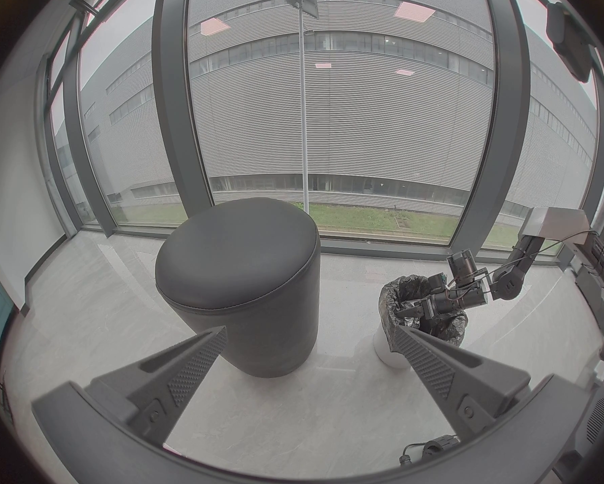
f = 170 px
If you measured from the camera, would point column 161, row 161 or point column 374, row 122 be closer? point column 374, row 122
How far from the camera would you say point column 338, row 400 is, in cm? 39
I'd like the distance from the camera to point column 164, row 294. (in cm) 21
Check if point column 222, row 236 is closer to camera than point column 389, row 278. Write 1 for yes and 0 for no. 1
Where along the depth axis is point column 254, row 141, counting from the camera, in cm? 72
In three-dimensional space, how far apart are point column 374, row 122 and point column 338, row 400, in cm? 98
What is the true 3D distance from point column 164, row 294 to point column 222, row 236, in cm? 13
